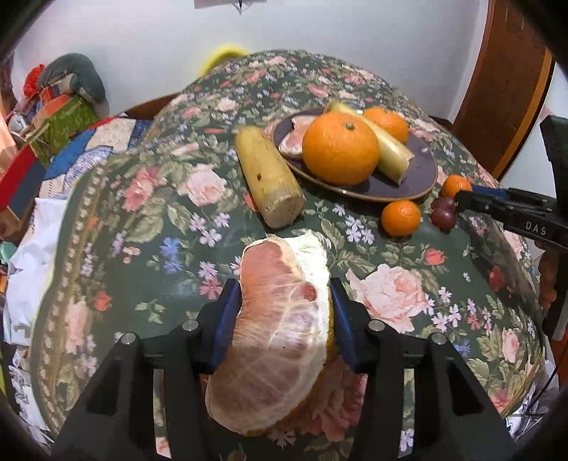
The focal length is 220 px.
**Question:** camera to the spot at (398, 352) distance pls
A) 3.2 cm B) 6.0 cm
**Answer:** B)

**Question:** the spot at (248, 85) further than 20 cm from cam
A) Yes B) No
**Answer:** A)

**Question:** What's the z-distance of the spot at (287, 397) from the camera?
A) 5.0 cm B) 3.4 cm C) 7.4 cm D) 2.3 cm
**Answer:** C)

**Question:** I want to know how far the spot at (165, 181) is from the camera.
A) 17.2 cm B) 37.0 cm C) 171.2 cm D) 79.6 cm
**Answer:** A)

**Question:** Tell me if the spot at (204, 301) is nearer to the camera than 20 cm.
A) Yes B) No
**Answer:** A)

